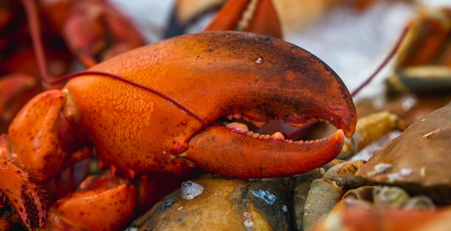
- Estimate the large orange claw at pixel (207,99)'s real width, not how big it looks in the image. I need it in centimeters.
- The large orange claw at pixel (207,99): about 6 cm.
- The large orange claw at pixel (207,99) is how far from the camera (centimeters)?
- I'd say 25 cm.
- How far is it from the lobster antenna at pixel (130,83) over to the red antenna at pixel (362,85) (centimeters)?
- It's about 15 cm.
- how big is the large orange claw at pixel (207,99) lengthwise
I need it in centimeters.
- around 13 cm
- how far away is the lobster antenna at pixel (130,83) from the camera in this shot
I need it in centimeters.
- 27 cm, roughly.
